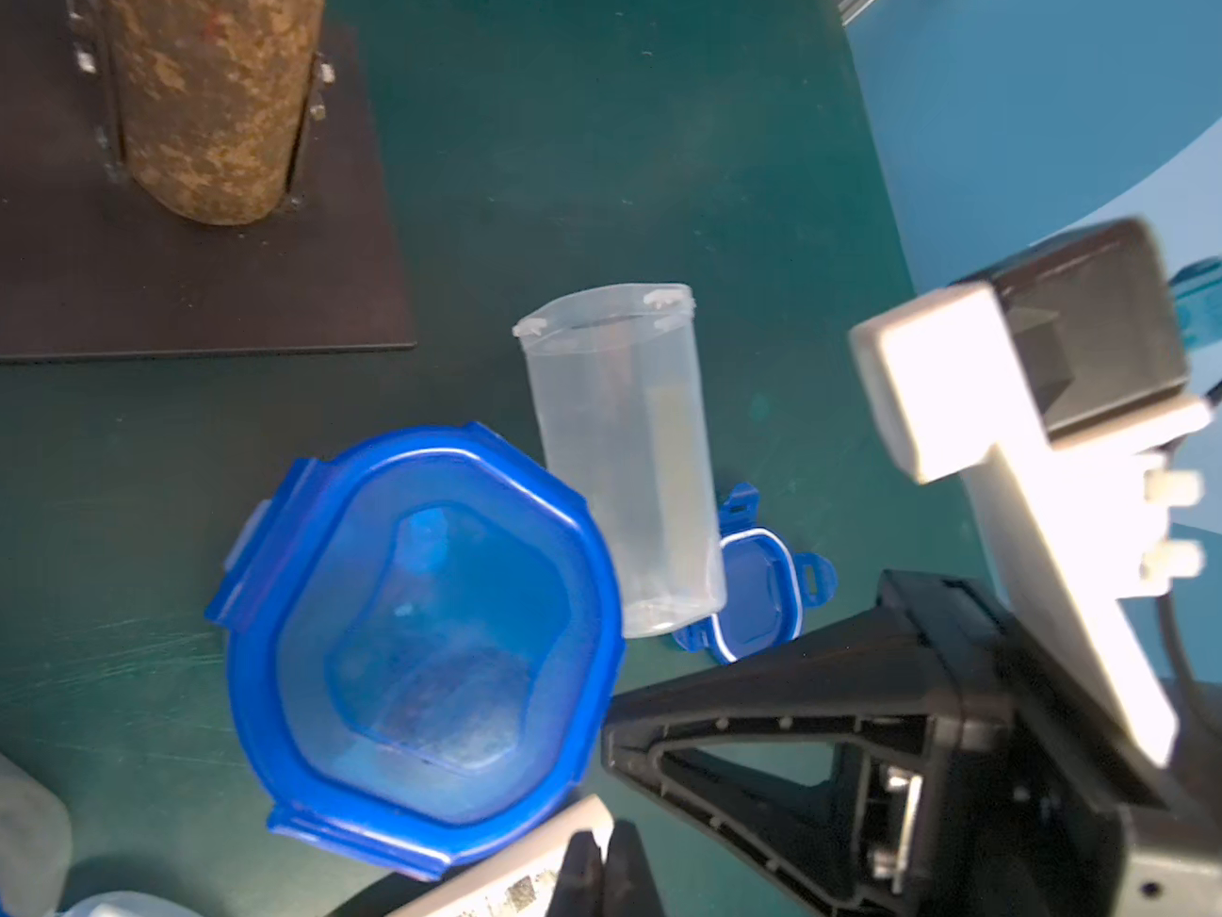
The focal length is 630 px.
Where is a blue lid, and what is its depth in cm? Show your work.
Pixel: (417, 603)
Endpoints: (233, 708), (618, 594)
Apparent size = √((618 - 233)² + (708 - 594)²) = 402 px
Real size ≈ 8.1 cm
Distance = focal length × real size / apparent size = 630 × 8.1 / 402 = 12.7 cm
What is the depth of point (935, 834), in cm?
12.9
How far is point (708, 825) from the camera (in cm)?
15.1
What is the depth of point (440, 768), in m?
0.130
